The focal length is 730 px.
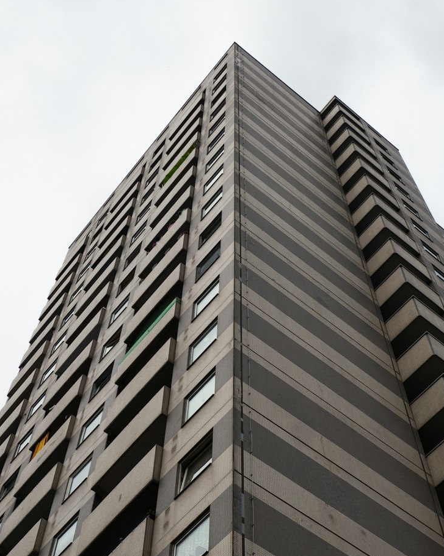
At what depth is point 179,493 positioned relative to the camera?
18127mm

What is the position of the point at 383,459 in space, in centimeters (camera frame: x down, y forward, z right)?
(521, 2137, 465)

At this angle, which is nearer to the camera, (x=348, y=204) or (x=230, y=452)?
(x=230, y=452)

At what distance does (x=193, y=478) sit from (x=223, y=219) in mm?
11624

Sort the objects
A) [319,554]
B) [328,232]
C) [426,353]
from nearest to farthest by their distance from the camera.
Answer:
[319,554] < [426,353] < [328,232]

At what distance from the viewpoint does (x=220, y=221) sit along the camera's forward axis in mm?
27950

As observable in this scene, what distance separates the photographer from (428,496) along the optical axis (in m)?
21.7

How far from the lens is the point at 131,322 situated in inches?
1179

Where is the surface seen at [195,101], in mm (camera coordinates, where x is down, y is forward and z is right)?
(-11792, 48587, -1798)

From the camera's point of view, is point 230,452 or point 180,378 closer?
point 230,452

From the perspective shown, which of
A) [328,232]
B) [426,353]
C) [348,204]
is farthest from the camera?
[348,204]

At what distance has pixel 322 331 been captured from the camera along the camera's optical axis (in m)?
24.5

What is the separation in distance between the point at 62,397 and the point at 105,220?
2104 centimetres

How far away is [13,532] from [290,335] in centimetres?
1297

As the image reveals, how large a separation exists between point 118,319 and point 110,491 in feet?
38.7

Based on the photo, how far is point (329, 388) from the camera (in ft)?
72.1

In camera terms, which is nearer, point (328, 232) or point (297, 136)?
point (328, 232)

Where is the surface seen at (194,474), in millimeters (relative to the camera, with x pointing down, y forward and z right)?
(4893, 18636, -684)

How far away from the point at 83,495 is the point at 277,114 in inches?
1003

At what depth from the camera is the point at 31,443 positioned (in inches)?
1289

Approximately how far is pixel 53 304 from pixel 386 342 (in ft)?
89.1

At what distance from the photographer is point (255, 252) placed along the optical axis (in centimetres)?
2533

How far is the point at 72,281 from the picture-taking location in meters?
48.7
